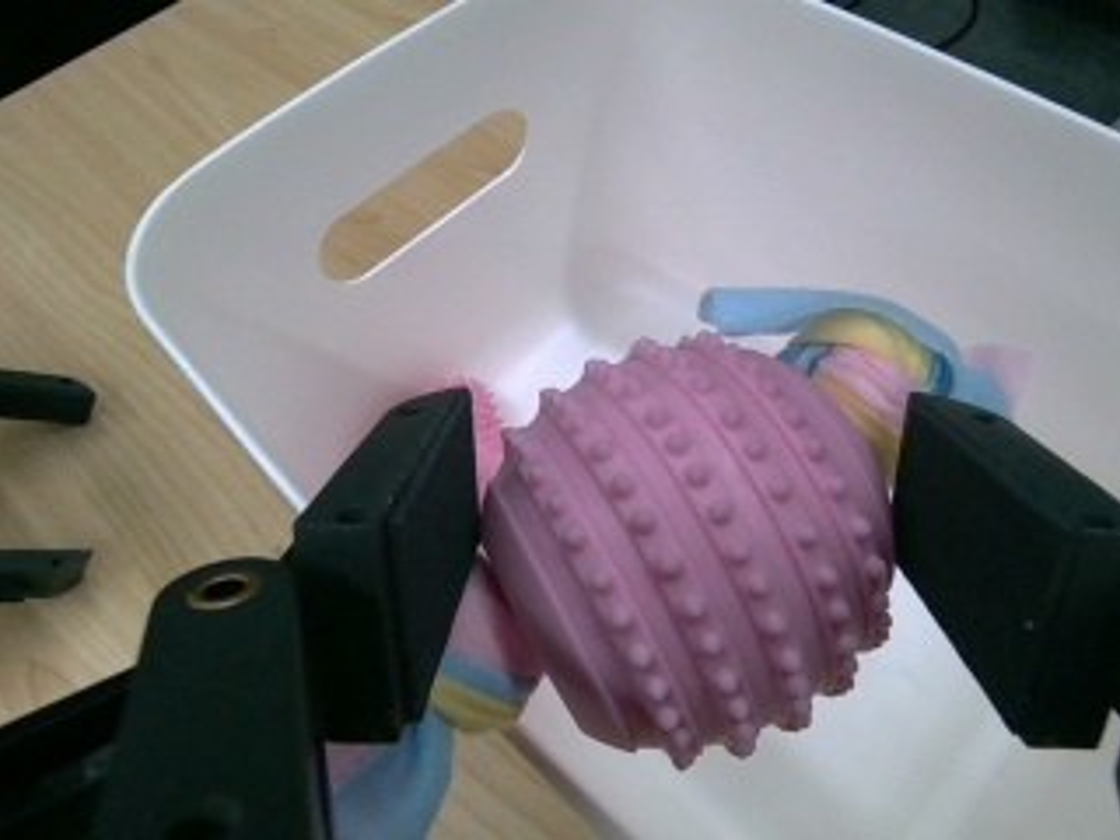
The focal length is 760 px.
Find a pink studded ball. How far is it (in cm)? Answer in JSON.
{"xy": [691, 544], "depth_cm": 8.6}
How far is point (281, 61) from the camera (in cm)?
44.0
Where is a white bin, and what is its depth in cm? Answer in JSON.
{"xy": [1111, 278], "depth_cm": 19.4}
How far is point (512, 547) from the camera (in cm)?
9.3
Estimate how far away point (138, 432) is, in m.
0.321
